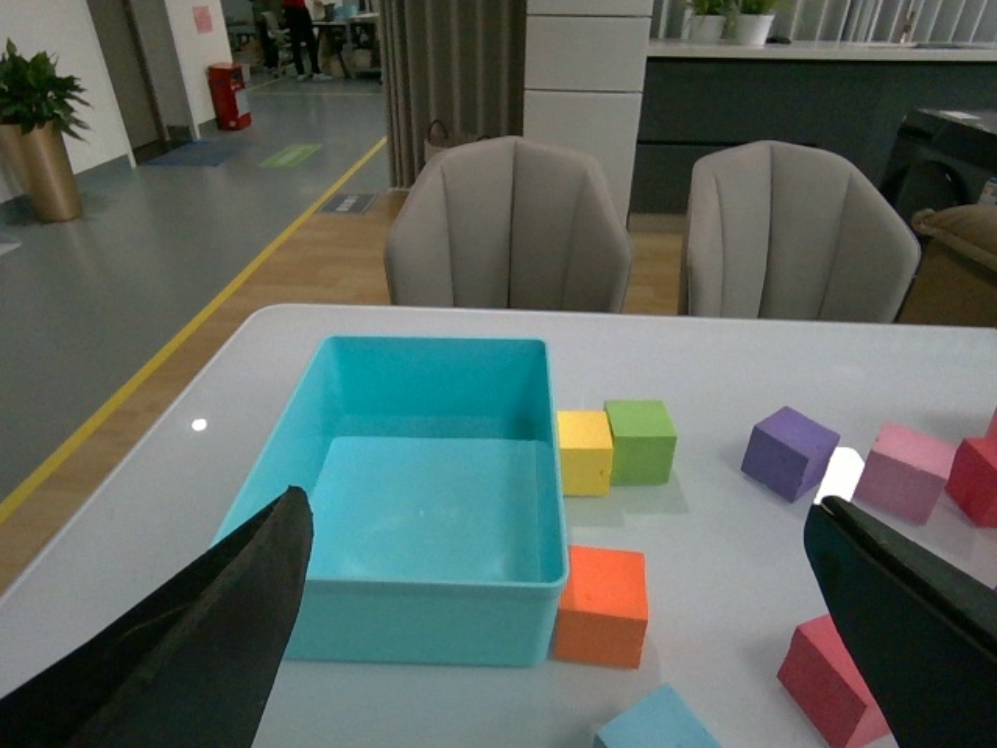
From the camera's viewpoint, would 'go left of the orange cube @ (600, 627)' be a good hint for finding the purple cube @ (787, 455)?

no

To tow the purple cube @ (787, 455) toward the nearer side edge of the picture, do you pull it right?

yes

